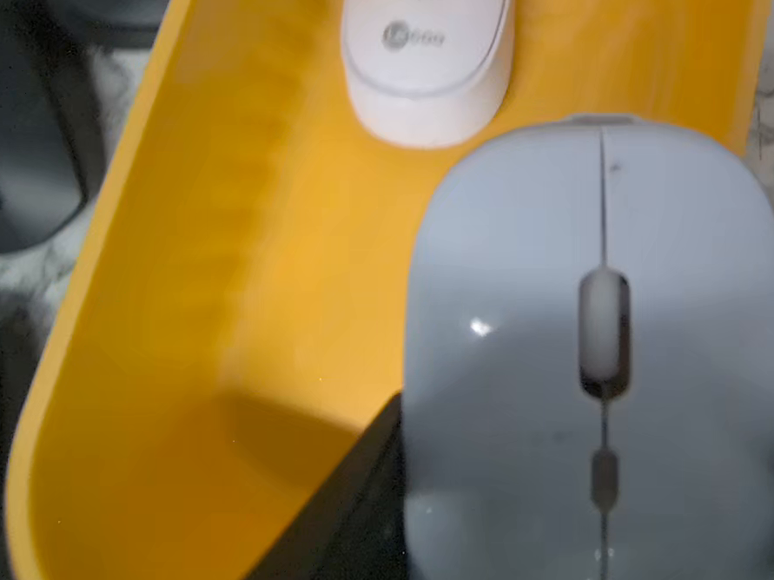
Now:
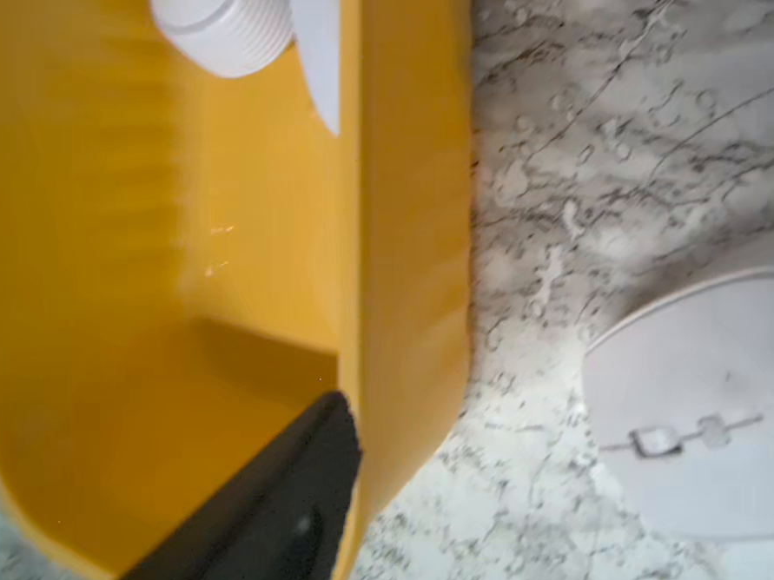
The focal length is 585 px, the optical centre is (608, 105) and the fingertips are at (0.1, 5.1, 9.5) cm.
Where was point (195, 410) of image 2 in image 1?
[208, 493]
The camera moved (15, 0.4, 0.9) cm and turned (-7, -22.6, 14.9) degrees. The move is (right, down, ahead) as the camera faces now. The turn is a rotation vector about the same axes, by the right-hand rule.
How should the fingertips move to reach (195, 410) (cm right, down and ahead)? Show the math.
In image 1: (208, 493)
Lens distortion: small
Corrected for the turn = (208, 493) rotated by (7, 22.6, -14.9) degrees = (577, 401)
Disparity in x = 577 - 195 = 382 px
Pixels from centre = 577 - 608 = -31 px
Depth = (focal length * move right - pixels from centre * move ahead) / disparity = (585 * 15 - (-31) * 0.9) / 382 = (8775 - (-27.9)) / 382 = 8802.9 / 382 = 23.0 cm
Right of the camera: about -16.2 cm
Down from the camera: about 11.3 cm
From the fingertips = (right, down, depth) - fingertips = (-16.2, 11.3, 23.0) - (0.1, 5.1, 9.5) = (-16.3, 6.2, 13.5) cm
If I closed now, would that point be between the fingertips? no
